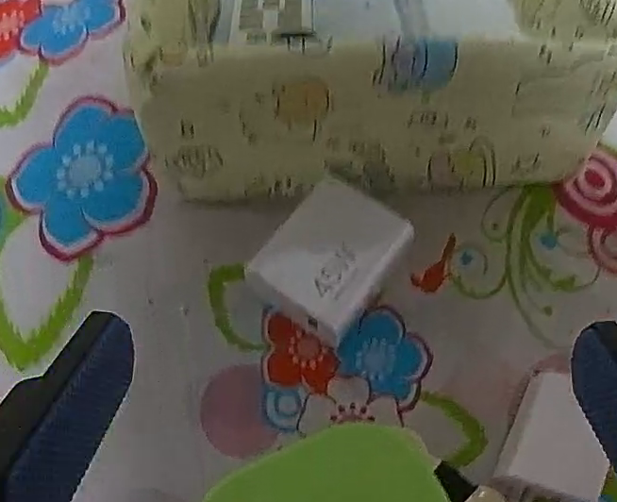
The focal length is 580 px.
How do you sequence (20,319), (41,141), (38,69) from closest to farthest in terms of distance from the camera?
1. (20,319)
2. (41,141)
3. (38,69)

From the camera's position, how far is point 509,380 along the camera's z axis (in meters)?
0.231

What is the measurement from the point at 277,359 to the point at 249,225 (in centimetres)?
6.4

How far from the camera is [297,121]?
8.21 inches

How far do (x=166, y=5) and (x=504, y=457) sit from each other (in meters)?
0.222

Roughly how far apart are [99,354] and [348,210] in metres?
0.151

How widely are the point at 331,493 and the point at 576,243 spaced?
16.1cm

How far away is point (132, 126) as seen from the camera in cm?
29.1

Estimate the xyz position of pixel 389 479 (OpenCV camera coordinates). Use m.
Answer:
(0.028, 0.084, 0.200)

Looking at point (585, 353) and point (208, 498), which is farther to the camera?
point (208, 498)

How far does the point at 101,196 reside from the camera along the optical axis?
27.2cm

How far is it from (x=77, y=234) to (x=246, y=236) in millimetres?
83

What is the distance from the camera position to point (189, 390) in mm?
232

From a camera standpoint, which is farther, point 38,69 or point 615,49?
point 38,69

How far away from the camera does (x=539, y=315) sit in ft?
0.795

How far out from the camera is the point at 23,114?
0.971 feet

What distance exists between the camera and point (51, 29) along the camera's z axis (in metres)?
0.327

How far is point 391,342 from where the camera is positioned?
240 millimetres

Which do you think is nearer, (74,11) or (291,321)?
(291,321)

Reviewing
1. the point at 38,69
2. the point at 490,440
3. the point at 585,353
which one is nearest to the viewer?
the point at 585,353

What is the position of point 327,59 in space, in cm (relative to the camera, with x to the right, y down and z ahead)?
(0.6, -6.1, 18.0)

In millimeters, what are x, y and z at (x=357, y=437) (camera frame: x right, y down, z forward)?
(17, 70, 208)

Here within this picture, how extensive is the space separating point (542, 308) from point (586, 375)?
15.1cm
